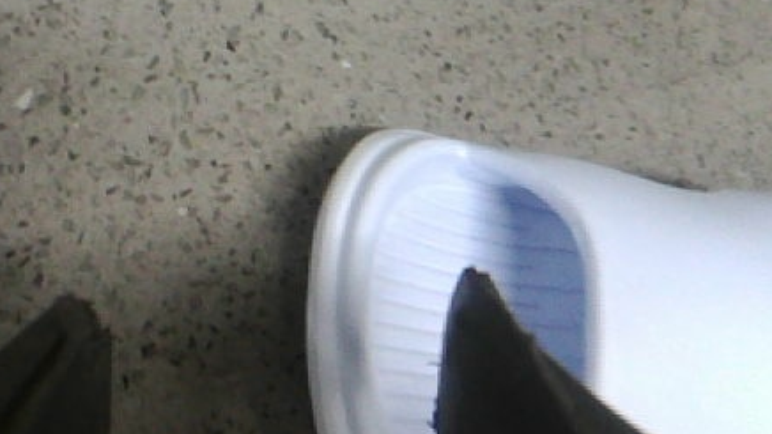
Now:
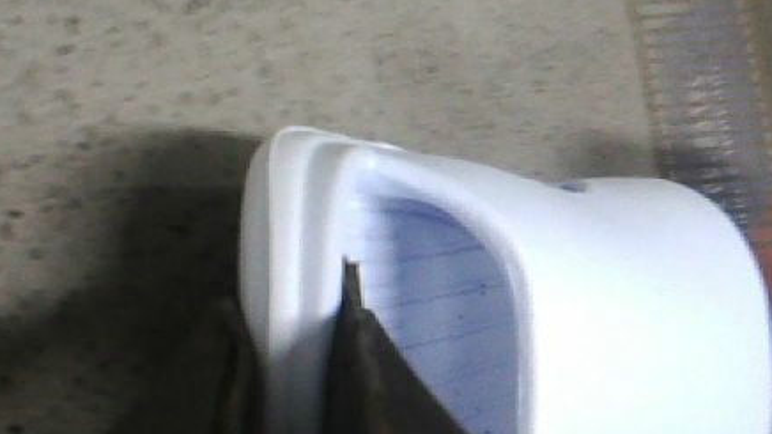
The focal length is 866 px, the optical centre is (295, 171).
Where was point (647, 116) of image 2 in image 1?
out of view
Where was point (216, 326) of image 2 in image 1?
on the gripper
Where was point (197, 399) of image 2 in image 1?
on the gripper
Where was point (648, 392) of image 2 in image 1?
out of view
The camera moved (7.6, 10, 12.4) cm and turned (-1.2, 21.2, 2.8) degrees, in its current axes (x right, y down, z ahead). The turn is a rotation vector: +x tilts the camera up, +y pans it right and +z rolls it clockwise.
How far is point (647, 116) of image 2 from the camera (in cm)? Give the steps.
Match in image 1: out of view, so can't triangulate
Depth by eye ≈ 37.1 cm
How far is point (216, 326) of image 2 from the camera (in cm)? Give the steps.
Match in image 1: it moves with the camera, so can't triangulate
Depth by eye ≈ 11.4 cm
